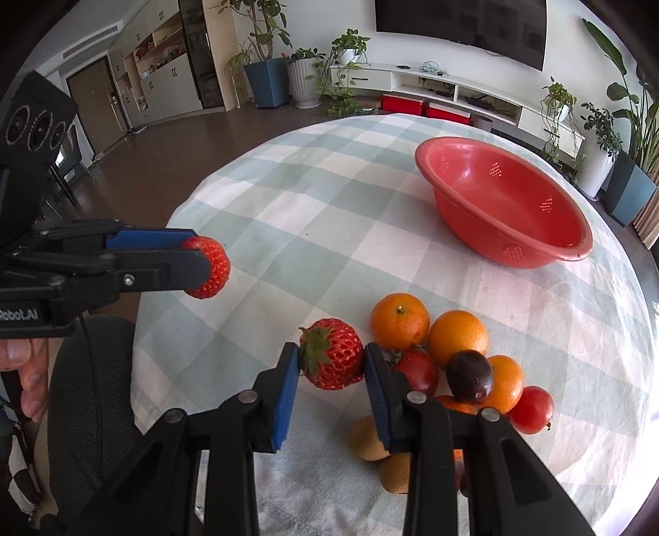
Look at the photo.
Towing the tomato at (418, 370) and the red colander away from the lens together, is the tomato at (418, 370) the trailing one?
A) no
B) yes
Answer: B
Which direction of camera yaw, right or left, would take the red colander farther from the middle of the image?
A) right
B) left
Answer: B
Which is nearer the left edge of the frame, the mandarin at (400, 320) or the red colander?
A) the mandarin
B) the red colander
Answer: A
